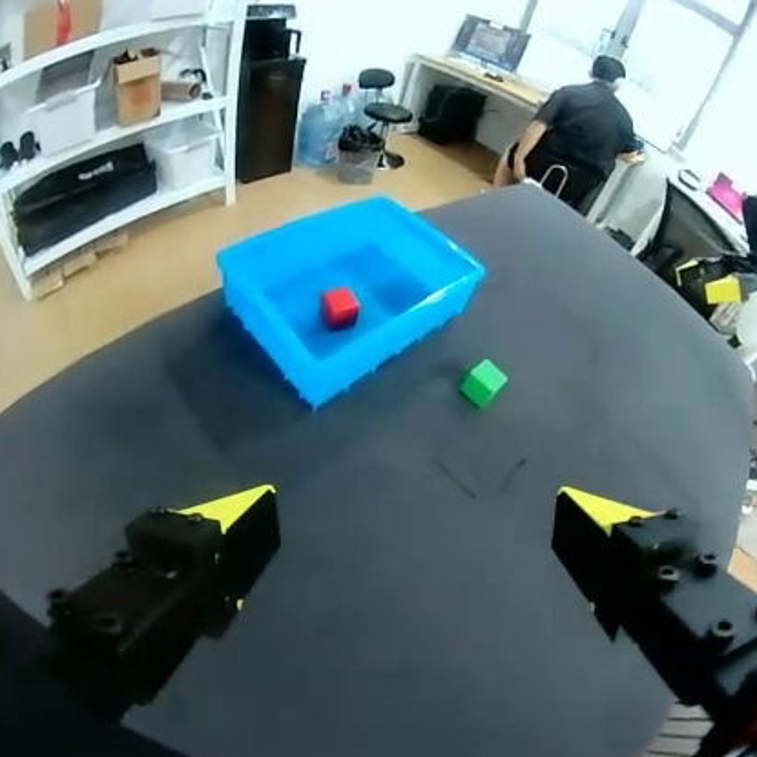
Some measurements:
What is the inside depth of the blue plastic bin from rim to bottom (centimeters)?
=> 6.9 centimeters
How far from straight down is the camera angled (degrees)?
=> 36 degrees
